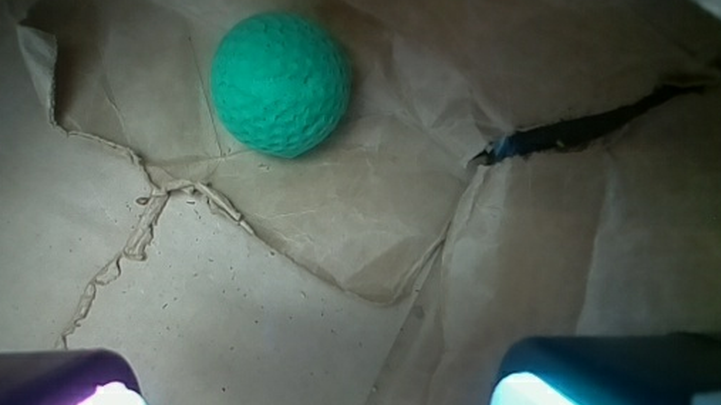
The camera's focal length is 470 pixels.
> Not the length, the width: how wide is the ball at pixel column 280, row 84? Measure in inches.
1.6 in
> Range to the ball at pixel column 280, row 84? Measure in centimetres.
12.1 cm
